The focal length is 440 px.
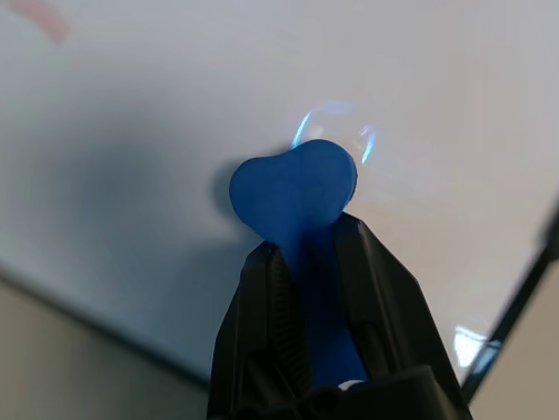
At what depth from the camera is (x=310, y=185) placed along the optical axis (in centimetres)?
12.0

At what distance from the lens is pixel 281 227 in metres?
0.120

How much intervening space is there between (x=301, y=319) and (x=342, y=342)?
0.60 inches

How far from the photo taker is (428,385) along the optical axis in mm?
63

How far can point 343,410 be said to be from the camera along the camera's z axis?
6.3 centimetres

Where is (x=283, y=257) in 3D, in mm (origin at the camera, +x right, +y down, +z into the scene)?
(1, 13, 120)

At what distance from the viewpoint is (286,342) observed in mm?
98

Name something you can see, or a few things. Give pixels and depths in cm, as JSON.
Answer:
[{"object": "blue eraser", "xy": [295, 186], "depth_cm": 12.0}]

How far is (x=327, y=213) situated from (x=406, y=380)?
2.37 inches

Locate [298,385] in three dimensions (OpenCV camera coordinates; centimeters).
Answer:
(0.4, 3.8, 9.6)

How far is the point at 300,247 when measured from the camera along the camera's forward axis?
0.120 m

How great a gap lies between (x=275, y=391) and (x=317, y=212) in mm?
49

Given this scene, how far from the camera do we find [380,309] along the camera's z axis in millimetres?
86

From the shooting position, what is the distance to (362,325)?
86mm
